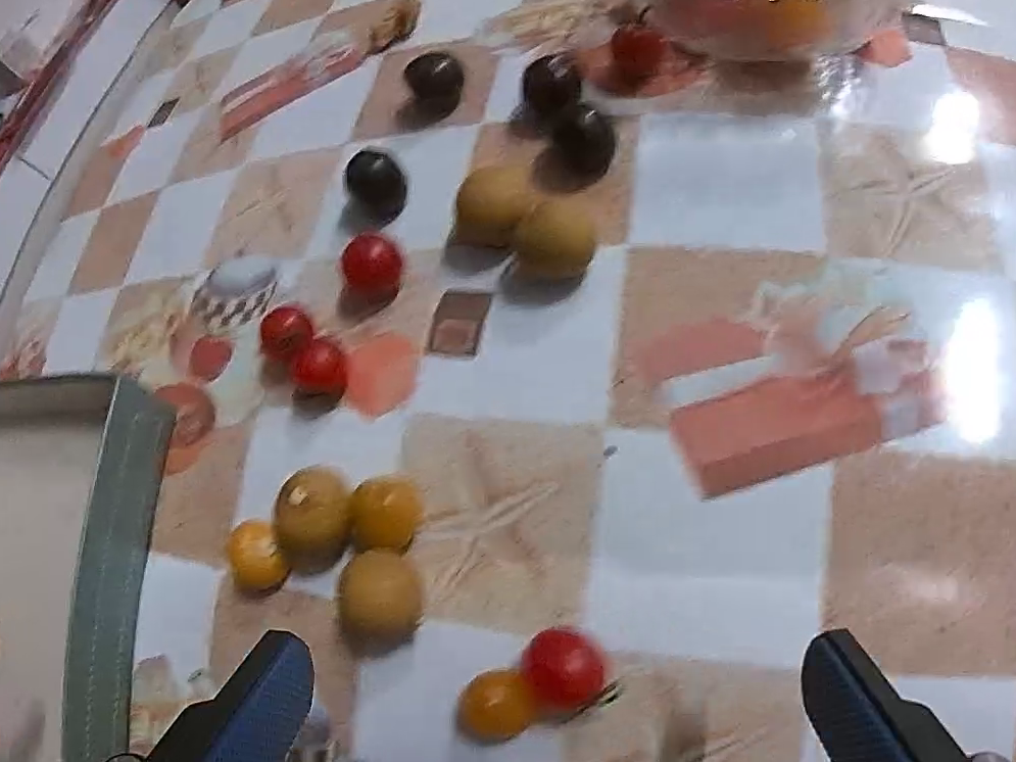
Suppose the red tomato at <562, 663> is rotated so it points at the speckled yellow-brown fruit at <380, 589>. Does it then point right or left in the camera's view?
(A) right (B) left
(B)
If a robot sorting these two by position mixed up its rule and ordered them left-to-right instead of right-to-left, which comes first, the red tomato at <562, 663> or the tan round fruit at <386, 507>?
(A) the tan round fruit (B) the red tomato
(A)
Which of the red tomato at <562, 663> or the tan round fruit at <386, 507> has the larger y coordinate if y increases upward in the image?
(A) the tan round fruit (B) the red tomato
(A)
